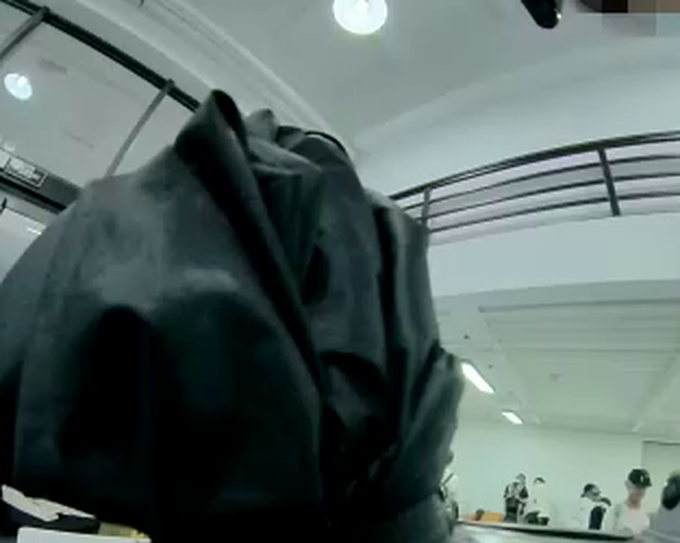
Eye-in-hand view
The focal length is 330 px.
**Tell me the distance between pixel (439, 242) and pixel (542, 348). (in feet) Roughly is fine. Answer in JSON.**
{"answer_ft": 5}

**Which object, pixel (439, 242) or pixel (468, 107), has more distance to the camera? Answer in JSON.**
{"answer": "pixel (468, 107)"}

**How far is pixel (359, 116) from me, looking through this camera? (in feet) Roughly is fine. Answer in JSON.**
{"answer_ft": 14}

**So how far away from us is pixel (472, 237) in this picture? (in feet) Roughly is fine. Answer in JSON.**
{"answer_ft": 9}

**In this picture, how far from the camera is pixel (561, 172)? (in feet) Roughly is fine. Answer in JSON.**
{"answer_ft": 8}

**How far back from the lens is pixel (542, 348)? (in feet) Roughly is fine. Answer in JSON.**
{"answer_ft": 10}

